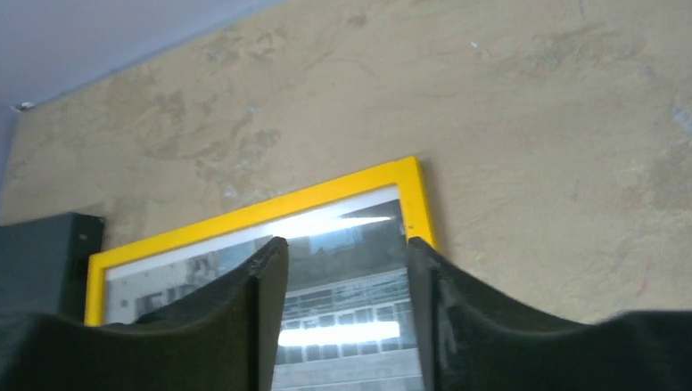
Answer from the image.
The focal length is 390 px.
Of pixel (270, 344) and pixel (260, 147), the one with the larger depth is pixel (260, 147).
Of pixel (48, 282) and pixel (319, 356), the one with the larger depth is pixel (48, 282).
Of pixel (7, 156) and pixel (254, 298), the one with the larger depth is pixel (7, 156).
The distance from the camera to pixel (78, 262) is 0.489 m.
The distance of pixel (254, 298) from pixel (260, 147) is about 0.363 m.
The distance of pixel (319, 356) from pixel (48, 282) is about 0.378 m.
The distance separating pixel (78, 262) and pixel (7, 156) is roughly 0.439 m.
